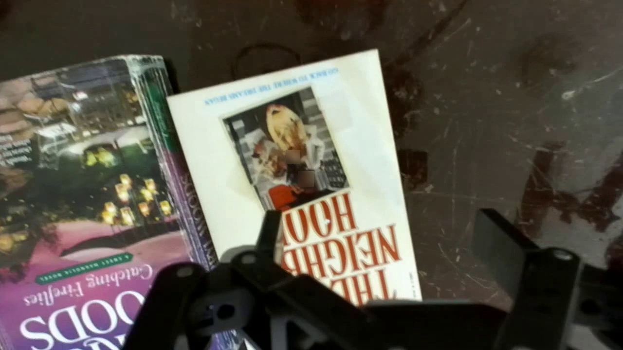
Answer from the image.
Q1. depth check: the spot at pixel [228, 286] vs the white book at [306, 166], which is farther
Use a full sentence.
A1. From the camera's viewpoint, the farther of the spot at pixel [228, 286] and the white book at [306, 166] is the white book at [306, 166].

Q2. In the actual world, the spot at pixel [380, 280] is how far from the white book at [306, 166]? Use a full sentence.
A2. The direct distance between the spot at pixel [380, 280] and the white book at [306, 166] works out to 88 mm.

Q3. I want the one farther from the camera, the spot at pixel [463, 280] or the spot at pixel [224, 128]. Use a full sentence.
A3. When the spot at pixel [463, 280] and the spot at pixel [224, 128] are compared by camera distance, the farther is the spot at pixel [463, 280].

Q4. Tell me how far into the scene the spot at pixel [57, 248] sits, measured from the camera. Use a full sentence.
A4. The scene depth at the spot at pixel [57, 248] is 183 mm.

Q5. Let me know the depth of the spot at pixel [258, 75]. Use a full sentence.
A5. The distance between the camera and the spot at pixel [258, 75] comes out to 196 mm.

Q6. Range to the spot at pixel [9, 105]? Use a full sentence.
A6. The distance between the lens and the spot at pixel [9, 105] is 166 mm.

